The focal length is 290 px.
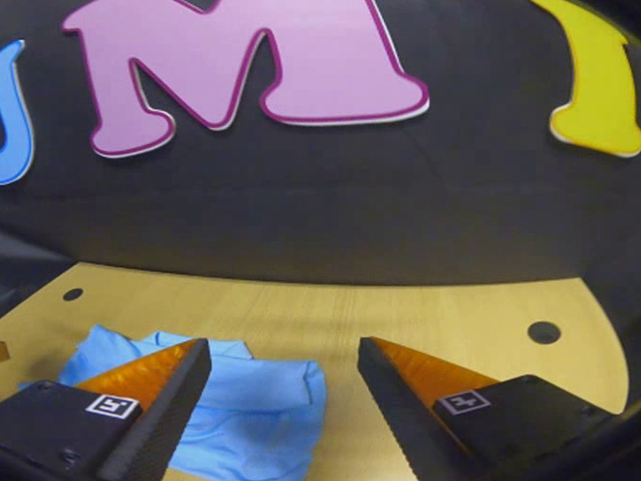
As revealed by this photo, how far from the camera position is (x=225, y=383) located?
289 millimetres

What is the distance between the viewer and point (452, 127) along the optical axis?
0.243 meters

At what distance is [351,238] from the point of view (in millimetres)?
373

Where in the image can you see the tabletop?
(543, 332)

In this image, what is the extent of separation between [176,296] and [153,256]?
0.094 meters

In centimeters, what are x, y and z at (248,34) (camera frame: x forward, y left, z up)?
(17.6, 5.2, 20.3)

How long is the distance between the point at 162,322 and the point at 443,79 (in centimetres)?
53.6

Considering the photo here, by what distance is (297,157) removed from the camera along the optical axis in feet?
0.946

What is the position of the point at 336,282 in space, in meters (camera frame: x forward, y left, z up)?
(0.459, -0.026, -0.075)

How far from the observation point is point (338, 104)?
0.235 m

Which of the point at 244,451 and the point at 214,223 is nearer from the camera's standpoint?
the point at 244,451

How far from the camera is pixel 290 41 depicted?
18.3 cm

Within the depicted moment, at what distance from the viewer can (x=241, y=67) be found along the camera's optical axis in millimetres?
202

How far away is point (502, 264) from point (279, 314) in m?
0.376

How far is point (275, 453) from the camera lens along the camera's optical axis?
0.210 metres

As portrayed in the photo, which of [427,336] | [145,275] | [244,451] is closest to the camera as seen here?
[244,451]

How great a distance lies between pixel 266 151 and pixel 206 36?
15.6 cm

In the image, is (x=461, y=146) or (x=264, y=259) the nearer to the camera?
(x=461, y=146)
